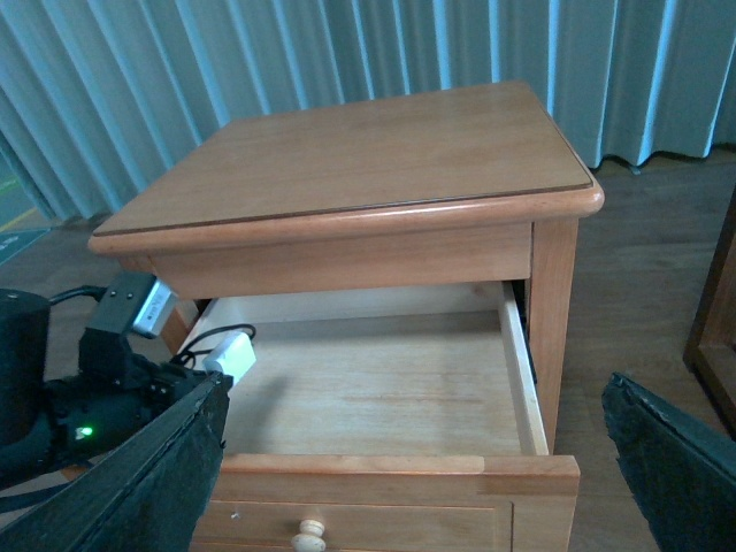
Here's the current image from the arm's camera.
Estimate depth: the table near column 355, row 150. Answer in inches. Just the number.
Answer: 21.1
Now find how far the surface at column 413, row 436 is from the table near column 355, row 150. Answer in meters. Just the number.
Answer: 0.323
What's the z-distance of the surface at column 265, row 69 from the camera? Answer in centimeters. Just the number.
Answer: 132.3
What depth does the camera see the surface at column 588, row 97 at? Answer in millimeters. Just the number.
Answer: 1251
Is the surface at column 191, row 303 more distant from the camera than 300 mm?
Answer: yes
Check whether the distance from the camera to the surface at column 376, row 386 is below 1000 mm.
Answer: yes
